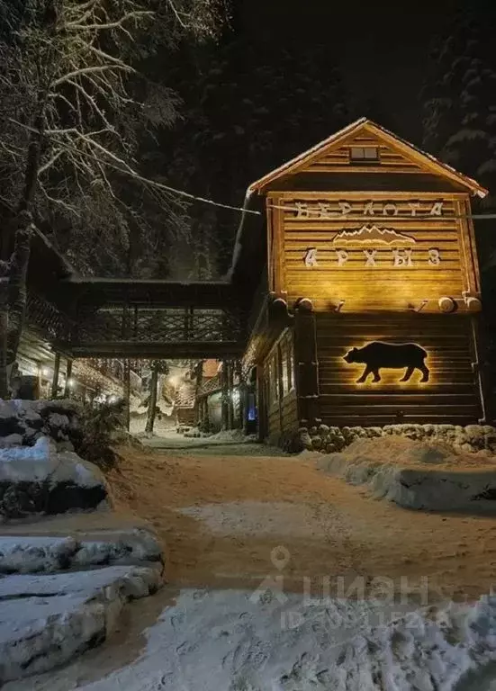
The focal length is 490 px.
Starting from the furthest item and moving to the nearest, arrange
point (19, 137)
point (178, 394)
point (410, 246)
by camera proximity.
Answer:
1. point (178, 394)
2. point (410, 246)
3. point (19, 137)

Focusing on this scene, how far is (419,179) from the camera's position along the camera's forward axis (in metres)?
15.7

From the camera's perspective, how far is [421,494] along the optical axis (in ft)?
24.3

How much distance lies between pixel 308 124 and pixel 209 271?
1440 cm

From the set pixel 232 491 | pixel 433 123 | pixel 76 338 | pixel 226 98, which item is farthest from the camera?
pixel 226 98

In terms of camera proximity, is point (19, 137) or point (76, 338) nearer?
point (19, 137)

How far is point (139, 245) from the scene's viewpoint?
37.5 m

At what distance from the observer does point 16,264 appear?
10406mm

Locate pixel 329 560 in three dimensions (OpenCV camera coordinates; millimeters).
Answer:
(849, 2249, 5102)

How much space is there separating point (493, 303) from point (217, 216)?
24805 millimetres

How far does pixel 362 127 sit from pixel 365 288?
5524mm

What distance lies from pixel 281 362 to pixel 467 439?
21.8 ft

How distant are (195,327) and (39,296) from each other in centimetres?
777

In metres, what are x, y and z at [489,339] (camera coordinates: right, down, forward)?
(10.16, -0.25, 20.52)

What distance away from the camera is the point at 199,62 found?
137 feet

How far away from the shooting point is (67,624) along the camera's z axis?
10.0 ft

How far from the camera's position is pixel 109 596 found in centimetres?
354

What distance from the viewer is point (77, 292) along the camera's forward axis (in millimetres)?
24297

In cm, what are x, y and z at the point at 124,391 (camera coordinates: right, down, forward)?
(-1050, 395, 4147)

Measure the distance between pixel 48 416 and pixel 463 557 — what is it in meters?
5.73

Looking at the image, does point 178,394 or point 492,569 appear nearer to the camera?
point 492,569

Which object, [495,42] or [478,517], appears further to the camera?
[495,42]

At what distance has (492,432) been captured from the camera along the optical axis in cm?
1424
